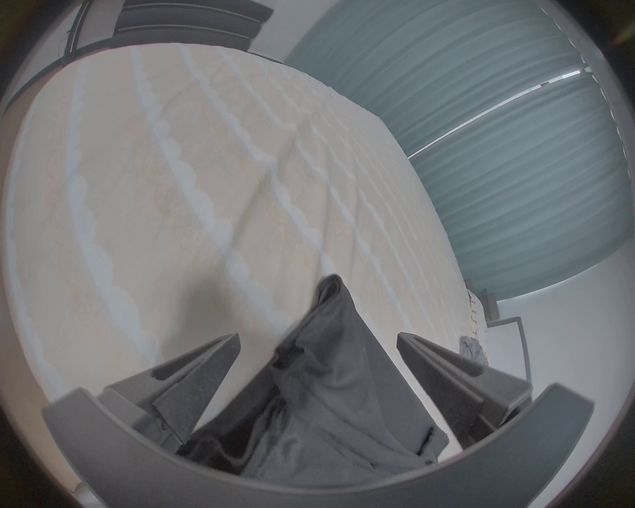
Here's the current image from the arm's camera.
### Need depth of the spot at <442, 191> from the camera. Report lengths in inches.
~47.9 in

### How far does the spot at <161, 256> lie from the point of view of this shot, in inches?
~3.2 in

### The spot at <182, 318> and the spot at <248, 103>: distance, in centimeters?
~25.3 cm

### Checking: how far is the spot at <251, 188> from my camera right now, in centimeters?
~13.5 cm

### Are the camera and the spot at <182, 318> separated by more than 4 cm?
yes

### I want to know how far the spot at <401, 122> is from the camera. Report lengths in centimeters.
~113.2 cm

